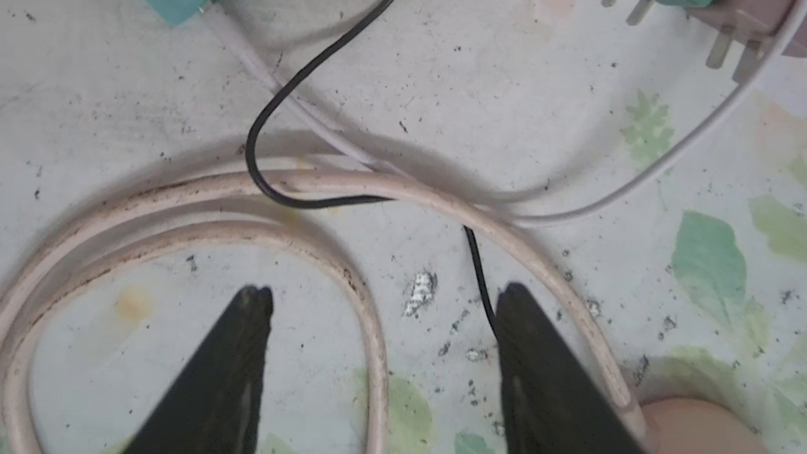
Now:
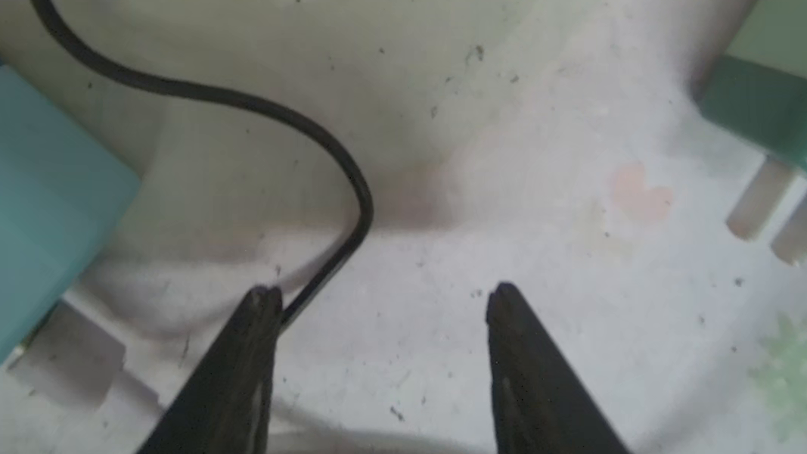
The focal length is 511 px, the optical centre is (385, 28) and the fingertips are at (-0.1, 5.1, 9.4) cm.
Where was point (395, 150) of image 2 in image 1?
out of view
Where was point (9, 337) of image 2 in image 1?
out of view
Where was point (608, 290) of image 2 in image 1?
[536, 59]
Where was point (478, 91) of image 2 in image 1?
out of view
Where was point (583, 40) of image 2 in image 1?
out of view
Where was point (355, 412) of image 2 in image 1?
[377, 121]
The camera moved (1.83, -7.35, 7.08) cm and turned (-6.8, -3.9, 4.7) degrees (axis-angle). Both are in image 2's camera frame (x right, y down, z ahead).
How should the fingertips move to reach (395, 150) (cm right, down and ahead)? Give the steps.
Same point in image 1: out of view, so can't triangulate
Depth ≈ 10.6 cm
Right of the camera = (x − centre x) × depth ÷ focal length = (395 − 385) × 10.6 ÷ 511 = 0.2 cm
Down from the camera = (y − centre y) × depth ÷ focal length = (150 − 28) × 10.6 ÷ 511 = 2.5 cm
Offset = (right, down, depth) − fingertips = (0.2, 2.5, 10.6) − (-0.1, 5.1, 9.4) = (0.3, -2.6, 1.2) cm
Between the fingers? no
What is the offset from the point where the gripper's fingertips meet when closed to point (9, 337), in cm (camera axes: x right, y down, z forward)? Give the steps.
Same point in image 1: out of view, so can't triangulate
Depth ≈ 8.1 cm
Right of the camera ≈ -5.9 cm
Down from the camera ≈ 4.6 cm
Offset = (right, down, depth) − fingertips = (-5.9, 4.6, 8.1) − (-0.1, 5.1, 9.4) = (-5.8, -0.5, -1.3) cm
Between the fingers? no
